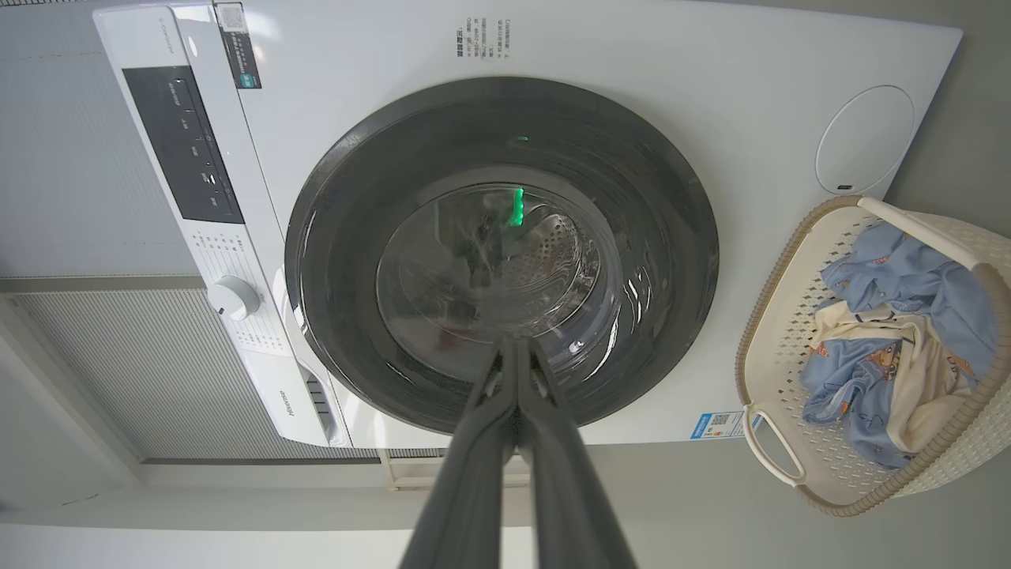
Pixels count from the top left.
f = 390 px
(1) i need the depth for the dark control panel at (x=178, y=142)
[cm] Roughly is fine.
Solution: 36 centimeters.
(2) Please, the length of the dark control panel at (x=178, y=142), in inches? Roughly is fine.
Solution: 6 inches.
